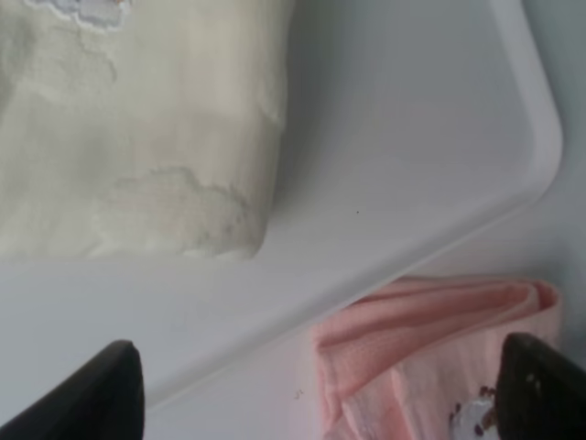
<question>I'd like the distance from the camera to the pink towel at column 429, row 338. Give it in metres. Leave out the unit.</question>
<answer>0.277</answer>
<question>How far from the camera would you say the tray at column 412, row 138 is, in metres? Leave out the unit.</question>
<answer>0.276</answer>
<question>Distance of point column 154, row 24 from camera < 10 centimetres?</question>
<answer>no</answer>
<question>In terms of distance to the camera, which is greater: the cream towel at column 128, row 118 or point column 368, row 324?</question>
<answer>point column 368, row 324</answer>
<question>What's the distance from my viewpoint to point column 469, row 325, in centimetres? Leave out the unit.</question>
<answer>28.1</answer>
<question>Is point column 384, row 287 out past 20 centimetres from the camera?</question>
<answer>yes</answer>
